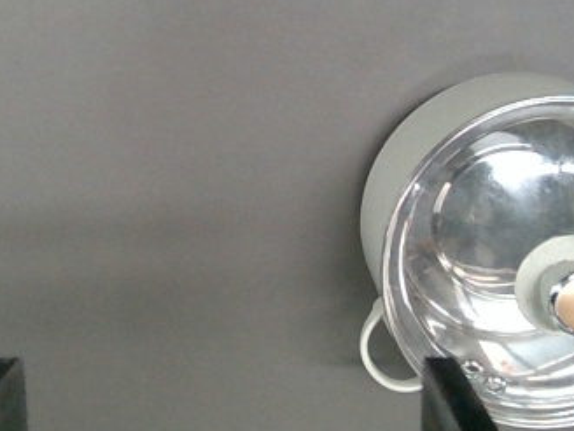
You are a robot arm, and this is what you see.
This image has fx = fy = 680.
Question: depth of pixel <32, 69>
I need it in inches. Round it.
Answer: 23 inches

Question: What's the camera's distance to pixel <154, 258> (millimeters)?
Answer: 628 millimeters

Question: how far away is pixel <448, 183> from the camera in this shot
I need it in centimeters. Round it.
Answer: 56 centimeters

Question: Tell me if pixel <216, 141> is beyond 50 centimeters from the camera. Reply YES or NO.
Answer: YES

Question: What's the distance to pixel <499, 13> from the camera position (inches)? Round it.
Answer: 22 inches

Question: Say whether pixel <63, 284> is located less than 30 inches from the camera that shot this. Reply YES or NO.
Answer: YES

